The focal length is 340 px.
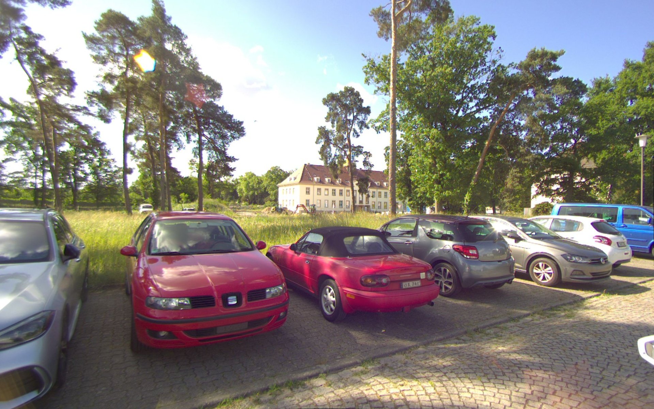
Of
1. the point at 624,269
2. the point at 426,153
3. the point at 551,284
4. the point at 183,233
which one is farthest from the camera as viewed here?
the point at 426,153

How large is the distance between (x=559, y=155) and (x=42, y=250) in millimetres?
51961

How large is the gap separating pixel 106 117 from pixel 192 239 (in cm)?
3561

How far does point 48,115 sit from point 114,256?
146 ft

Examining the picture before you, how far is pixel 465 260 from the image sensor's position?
591 centimetres

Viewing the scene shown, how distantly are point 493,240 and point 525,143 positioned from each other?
133 feet

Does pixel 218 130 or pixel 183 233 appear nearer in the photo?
pixel 183 233

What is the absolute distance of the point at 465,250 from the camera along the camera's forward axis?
6073mm

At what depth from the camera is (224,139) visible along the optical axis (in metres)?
48.5

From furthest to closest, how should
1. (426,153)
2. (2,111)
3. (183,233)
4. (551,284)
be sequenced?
(2,111)
(426,153)
(551,284)
(183,233)

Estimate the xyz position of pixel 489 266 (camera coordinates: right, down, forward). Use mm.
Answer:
(2899, 1037, 6077)

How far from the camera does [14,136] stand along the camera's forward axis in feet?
247

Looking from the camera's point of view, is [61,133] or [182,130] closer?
[182,130]

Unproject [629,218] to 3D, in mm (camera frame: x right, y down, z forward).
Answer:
(12188, 456, 13621)

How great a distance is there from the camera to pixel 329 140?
183ft

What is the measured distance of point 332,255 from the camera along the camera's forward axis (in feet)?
16.0

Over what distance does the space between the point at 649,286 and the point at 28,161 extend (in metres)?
106

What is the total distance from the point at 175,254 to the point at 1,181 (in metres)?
96.3

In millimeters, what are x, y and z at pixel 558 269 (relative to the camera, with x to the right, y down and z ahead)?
(4913, 1290, 7211)

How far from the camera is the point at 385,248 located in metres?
5.26

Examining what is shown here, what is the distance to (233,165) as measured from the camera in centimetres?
4657

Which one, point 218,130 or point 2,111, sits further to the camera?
point 2,111

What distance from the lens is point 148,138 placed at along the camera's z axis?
5071cm
